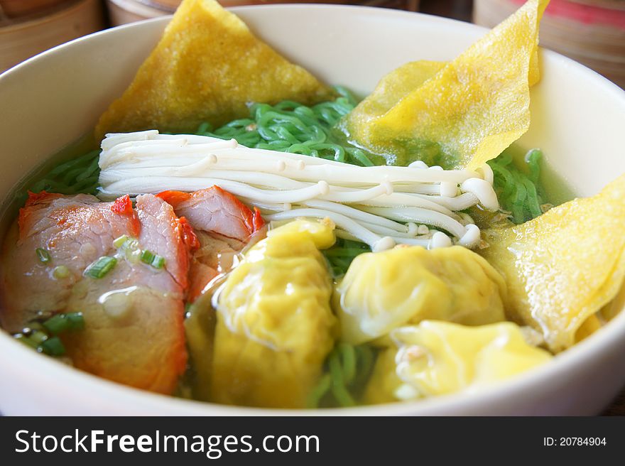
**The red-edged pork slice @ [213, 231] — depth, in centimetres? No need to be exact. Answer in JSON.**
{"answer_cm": 26}

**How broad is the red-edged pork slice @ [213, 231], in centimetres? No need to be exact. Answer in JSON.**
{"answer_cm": 3}

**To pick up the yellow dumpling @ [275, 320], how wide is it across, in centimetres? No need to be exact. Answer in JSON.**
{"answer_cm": 3}

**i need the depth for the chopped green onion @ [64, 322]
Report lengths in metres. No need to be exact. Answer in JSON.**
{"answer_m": 0.23}

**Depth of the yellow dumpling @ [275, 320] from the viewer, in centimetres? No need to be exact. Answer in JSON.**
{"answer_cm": 23}

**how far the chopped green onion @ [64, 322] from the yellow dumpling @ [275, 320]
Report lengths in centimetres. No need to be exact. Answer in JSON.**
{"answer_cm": 5}

